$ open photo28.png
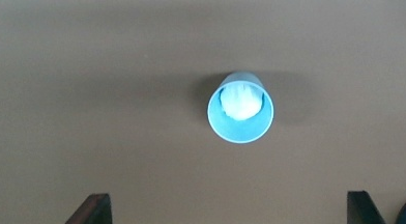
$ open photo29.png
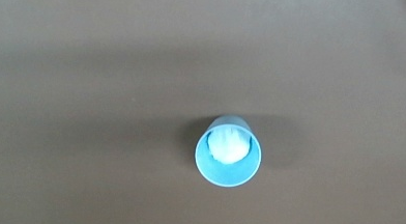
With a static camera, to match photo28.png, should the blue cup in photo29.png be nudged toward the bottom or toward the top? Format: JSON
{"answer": "toward the top"}
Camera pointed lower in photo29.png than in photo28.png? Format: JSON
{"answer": "no"}
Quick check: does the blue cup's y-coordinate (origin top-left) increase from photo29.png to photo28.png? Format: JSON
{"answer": "no"}
